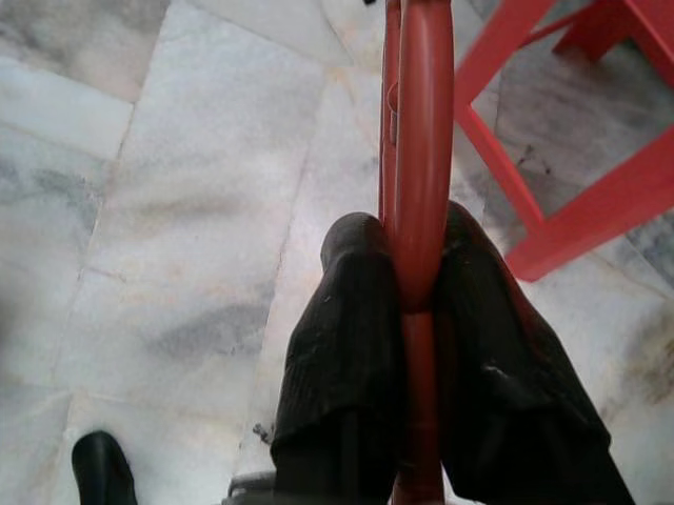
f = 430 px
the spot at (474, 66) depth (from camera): 23.0 in
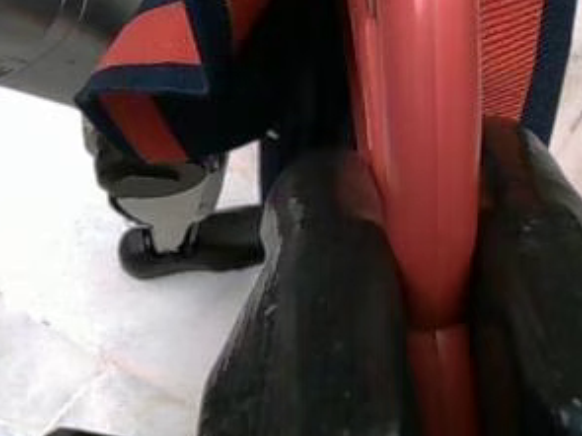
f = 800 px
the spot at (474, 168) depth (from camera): 2.6 in
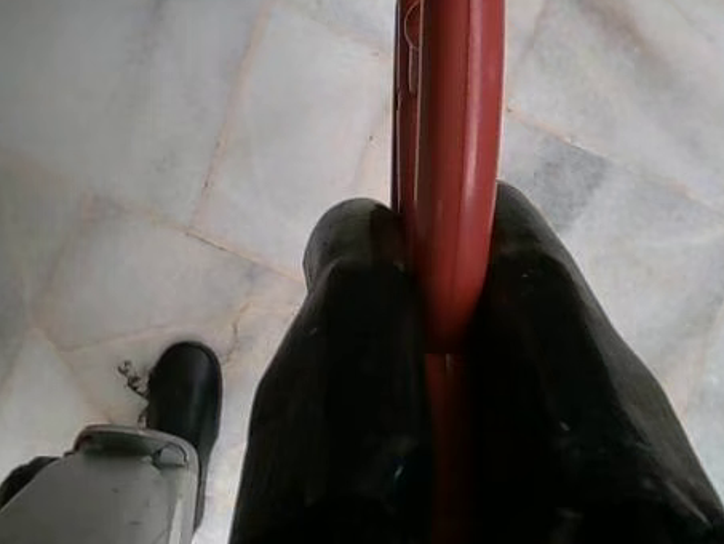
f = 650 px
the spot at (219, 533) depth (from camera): 25.2 in
